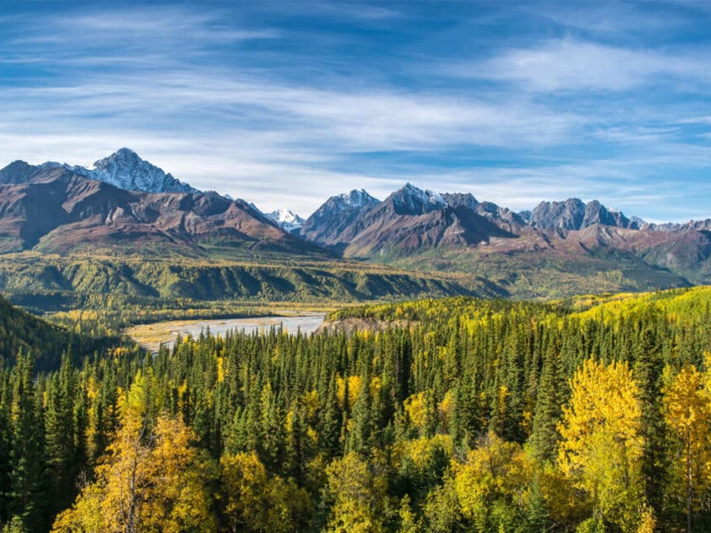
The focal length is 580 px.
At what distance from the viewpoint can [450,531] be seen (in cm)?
5881

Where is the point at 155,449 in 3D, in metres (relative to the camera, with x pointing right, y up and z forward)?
(-14.20, -12.97, 40.81)

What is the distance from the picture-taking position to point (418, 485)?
70.2 metres

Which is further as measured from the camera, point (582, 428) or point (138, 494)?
point (582, 428)

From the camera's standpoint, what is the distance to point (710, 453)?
176 feet

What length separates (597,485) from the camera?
197ft

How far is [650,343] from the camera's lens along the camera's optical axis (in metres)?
63.1

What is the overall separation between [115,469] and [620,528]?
4759 centimetres

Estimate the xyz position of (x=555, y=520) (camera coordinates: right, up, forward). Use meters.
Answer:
(21.25, -27.08, 61.54)

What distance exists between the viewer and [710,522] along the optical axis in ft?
189

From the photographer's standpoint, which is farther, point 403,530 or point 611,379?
point 611,379

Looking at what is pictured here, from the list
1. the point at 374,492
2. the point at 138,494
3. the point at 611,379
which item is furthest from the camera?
the point at 611,379

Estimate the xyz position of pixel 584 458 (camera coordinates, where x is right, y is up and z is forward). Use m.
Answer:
(25.25, -21.17, 63.82)

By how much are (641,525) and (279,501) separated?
3754 cm

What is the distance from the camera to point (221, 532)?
220 feet

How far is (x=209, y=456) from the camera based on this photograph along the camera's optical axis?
77.5m

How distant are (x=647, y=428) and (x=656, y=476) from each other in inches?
205

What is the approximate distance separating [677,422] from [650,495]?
1009cm

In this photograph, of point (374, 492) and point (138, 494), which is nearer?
point (138, 494)

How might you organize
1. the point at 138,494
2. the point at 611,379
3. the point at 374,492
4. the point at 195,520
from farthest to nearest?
the point at 611,379
the point at 374,492
the point at 195,520
the point at 138,494

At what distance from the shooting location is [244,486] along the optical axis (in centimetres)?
6645

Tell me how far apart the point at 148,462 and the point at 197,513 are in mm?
16274

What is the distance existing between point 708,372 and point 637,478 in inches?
681
